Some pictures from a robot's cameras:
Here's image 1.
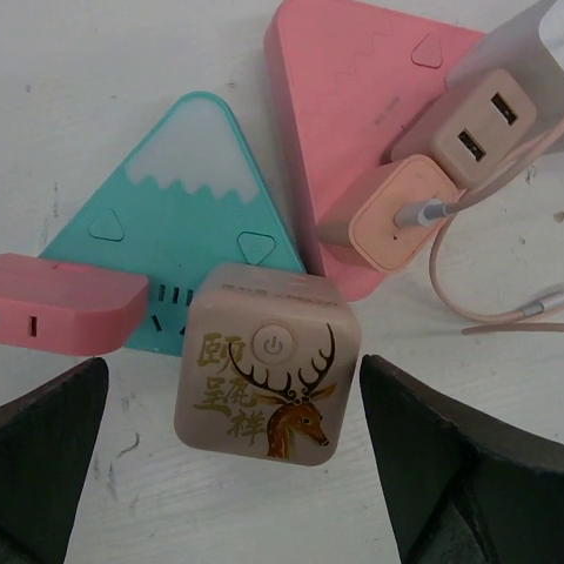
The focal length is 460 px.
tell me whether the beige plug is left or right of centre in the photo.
right
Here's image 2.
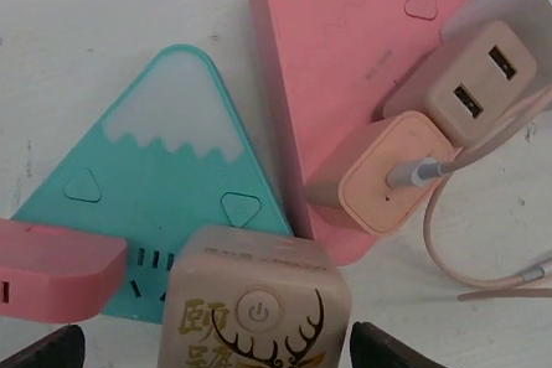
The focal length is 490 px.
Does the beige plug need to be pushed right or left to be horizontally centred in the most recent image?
left
